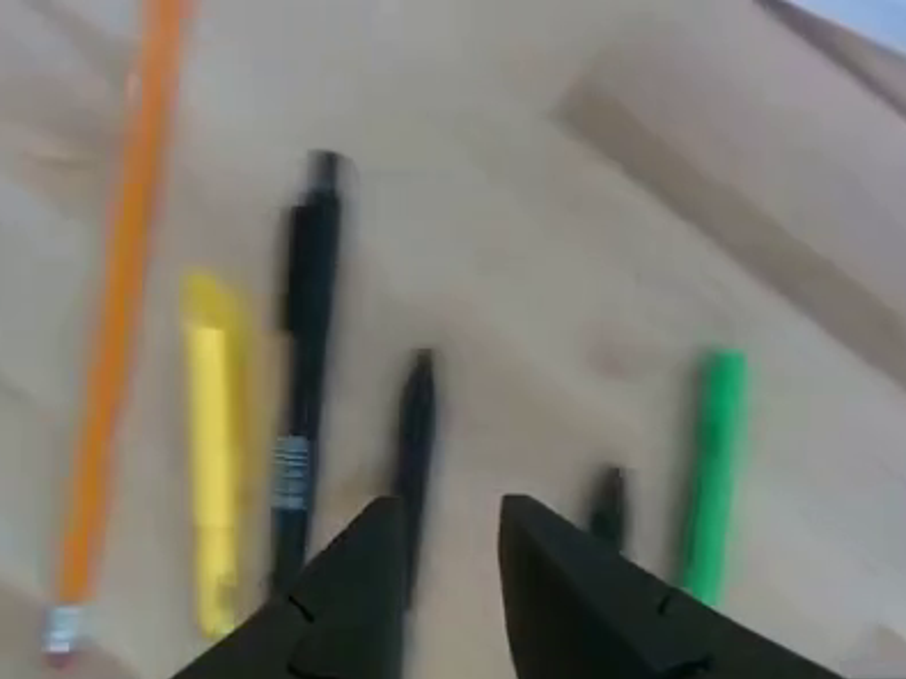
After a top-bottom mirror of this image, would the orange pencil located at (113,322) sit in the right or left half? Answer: Left.
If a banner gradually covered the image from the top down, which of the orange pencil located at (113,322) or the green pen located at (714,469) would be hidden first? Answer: The orange pencil.
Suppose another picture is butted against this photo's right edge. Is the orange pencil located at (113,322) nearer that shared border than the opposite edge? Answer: No.
